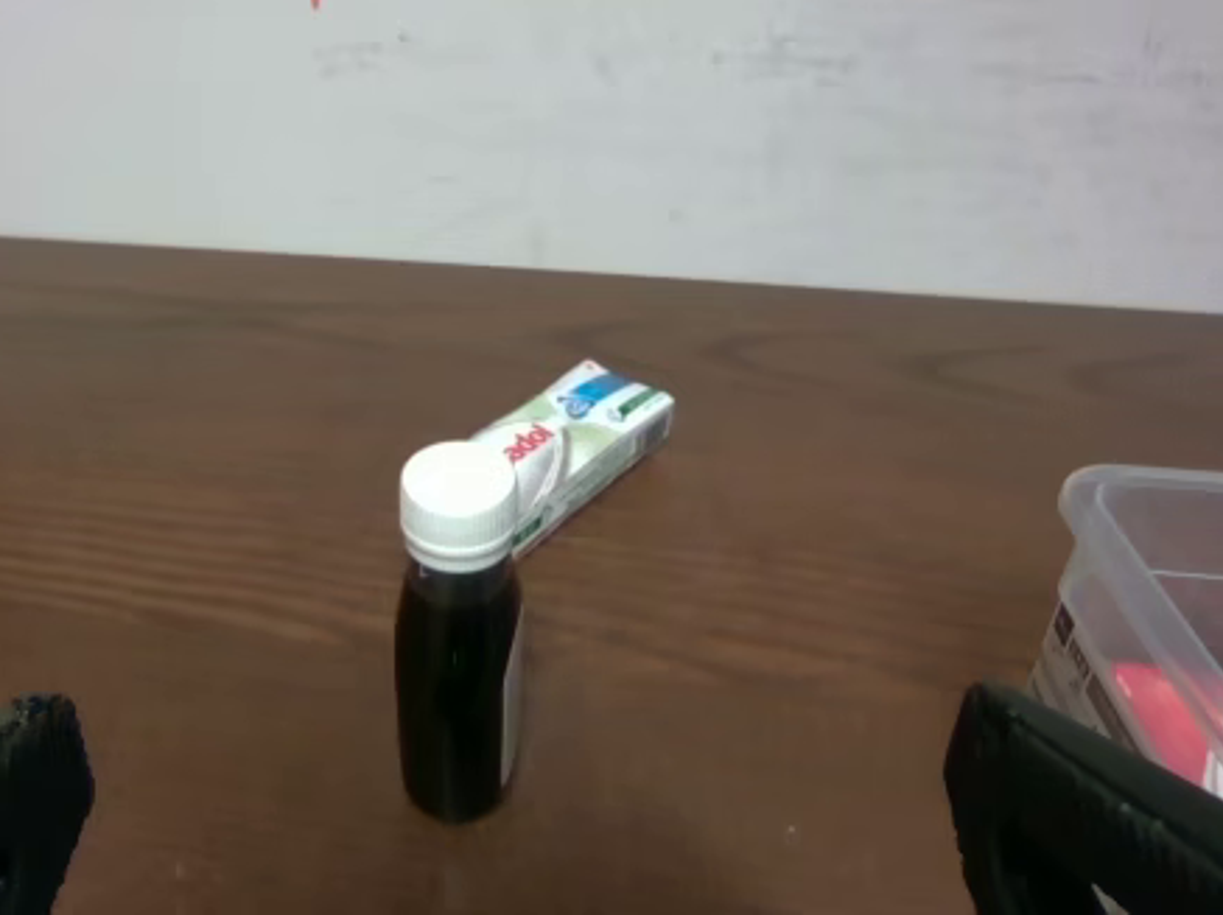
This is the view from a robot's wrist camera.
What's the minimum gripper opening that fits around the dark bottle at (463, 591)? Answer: About 3.4 cm.
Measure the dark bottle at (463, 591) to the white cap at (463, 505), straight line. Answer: About 2.4 cm.
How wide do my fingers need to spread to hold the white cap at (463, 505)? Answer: About 2.9 cm.
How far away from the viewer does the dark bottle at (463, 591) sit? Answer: About 23.4 cm.
